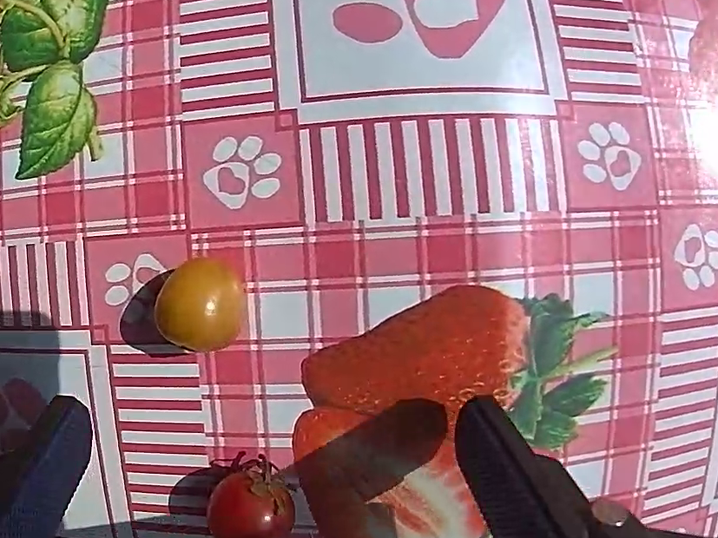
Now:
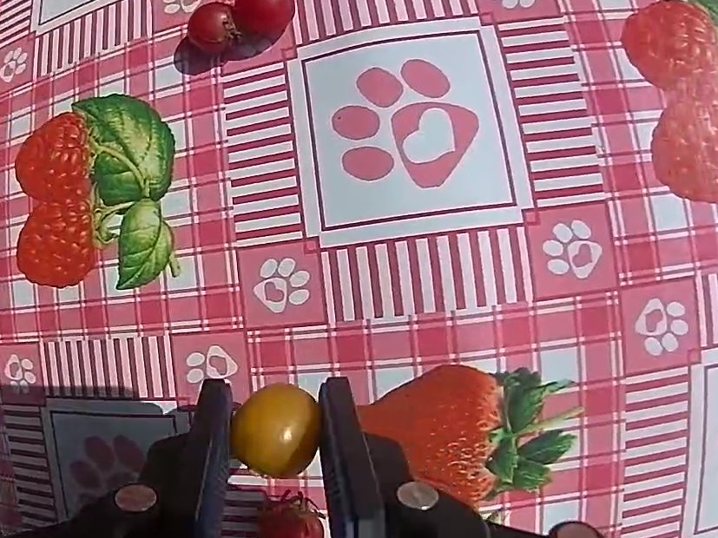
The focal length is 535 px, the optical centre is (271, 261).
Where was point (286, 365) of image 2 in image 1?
[243, 281]
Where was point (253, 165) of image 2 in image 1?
[211, 18]
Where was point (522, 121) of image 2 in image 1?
[553, 2]
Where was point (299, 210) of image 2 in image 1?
[271, 75]
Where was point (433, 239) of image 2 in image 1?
[451, 121]
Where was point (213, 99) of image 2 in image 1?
out of view
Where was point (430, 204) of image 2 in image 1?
[446, 78]
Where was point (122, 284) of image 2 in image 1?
[24, 171]
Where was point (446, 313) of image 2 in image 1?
[465, 217]
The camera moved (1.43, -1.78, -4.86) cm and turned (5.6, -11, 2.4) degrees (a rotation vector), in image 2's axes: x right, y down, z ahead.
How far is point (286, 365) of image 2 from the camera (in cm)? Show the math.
In image 1: (243, 281)
Lens distortion: small
Corrected for the turn = (243, 281) rotated by (-5.6, 11, -2.4) degrees = (348, 333)
Disparity in x = 348 − 286 = 62 px
Pixels from centre = 348 − 271 = 77 px
Depth = (focal length × move right − pixels from centre × move ahead) ÷ disparity = (535 × 1.43 − 77 × (-4.86)) ÷ 62 = (765.05 − (-374.22)) ÷ 62 = 1139.27 ÷ 62 = 18.4 cm
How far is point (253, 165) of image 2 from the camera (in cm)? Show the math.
In image 1: (211, 18)
Lens distortion: too large to triangulate
Depth ≈ 18.8 cm
